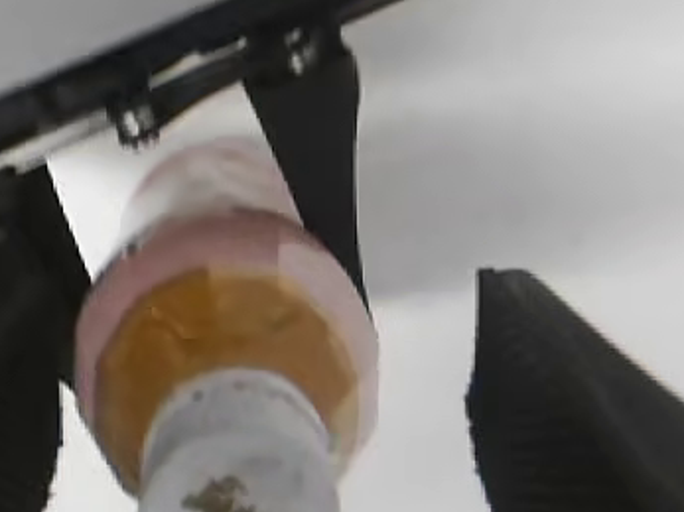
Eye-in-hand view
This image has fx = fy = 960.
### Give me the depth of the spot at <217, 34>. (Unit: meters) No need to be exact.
Roughly 0.19 meters.

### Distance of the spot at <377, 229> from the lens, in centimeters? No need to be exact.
Roughly 36 centimeters.

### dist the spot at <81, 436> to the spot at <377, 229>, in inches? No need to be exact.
Roughly 5 inches.

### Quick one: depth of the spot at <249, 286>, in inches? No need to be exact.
Roughly 7 inches.

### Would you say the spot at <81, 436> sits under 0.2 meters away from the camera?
No.

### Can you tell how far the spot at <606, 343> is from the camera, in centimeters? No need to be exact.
Roughly 10 centimeters.

